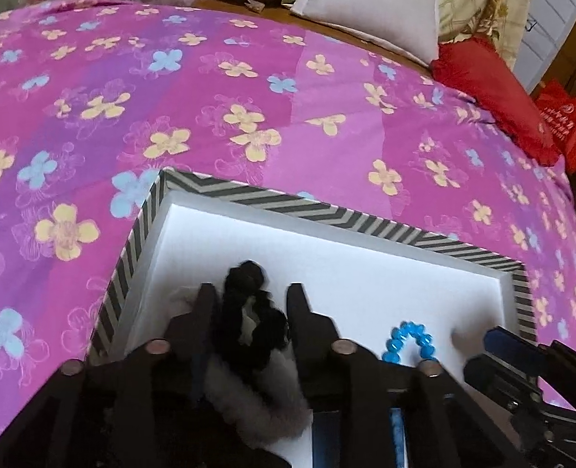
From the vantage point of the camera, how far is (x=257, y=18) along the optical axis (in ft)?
1.309

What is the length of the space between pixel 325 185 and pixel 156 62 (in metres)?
0.239

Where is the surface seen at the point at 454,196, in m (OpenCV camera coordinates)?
(0.191, -0.039, 0.292)

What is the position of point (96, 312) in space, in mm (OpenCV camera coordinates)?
(-111, 48, 140)

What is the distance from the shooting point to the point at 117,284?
0.401 feet

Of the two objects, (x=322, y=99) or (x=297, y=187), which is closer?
(x=297, y=187)

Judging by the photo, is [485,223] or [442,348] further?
[485,223]

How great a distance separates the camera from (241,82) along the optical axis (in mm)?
282

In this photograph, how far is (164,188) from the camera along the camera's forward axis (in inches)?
6.40

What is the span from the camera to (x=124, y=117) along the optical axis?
0.215 m

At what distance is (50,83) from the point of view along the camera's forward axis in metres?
0.209

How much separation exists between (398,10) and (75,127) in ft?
2.440

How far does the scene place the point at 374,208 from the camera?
24.2cm

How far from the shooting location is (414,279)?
21.3 cm

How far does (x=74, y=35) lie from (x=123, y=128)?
270mm

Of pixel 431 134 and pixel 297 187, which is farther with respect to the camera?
pixel 431 134

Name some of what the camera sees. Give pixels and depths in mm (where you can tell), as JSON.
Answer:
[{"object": "black scrunchie", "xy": [253, 321]}, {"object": "red cushion", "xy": [494, 94]}, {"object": "white pillow", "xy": [371, 9], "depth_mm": 525}, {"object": "pink floral bedspread", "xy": [158, 99], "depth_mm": 237}]

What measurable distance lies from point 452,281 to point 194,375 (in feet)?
0.753
